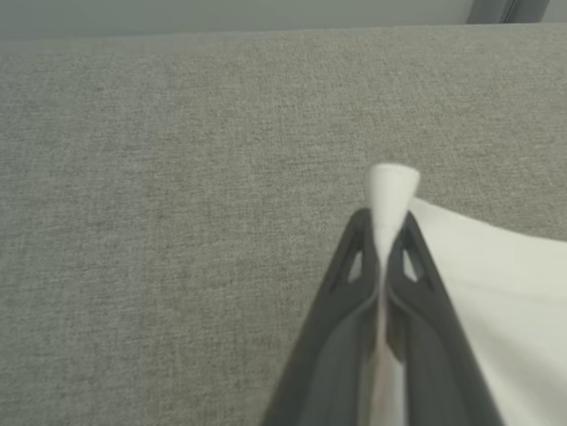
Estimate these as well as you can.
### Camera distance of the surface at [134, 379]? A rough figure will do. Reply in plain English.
By my estimate, the surface at [134, 379] is 0.14 m from the camera.

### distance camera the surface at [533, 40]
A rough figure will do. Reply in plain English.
Measured from the camera, the surface at [533, 40] is 0.20 m away.

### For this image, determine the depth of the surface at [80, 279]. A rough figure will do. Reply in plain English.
The surface at [80, 279] appears at a camera distance of 0.15 m.

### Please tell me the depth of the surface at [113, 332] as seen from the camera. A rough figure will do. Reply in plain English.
The picture puts the surface at [113, 332] at a depth of 0.15 m.

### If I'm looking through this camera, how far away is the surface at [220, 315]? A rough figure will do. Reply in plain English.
The distance from the camera to the surface at [220, 315] is 0.14 m.

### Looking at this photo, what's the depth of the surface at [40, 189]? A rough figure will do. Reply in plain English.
The distance between the lens and the surface at [40, 189] is 0.17 m.

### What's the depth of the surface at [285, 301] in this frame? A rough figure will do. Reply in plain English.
From the viewpoint of this photo, the surface at [285, 301] is 0.15 m away.

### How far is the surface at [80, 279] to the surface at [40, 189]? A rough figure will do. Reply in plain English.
The 3D distance between the surface at [80, 279] and the surface at [40, 189] comes to 0.04 m.

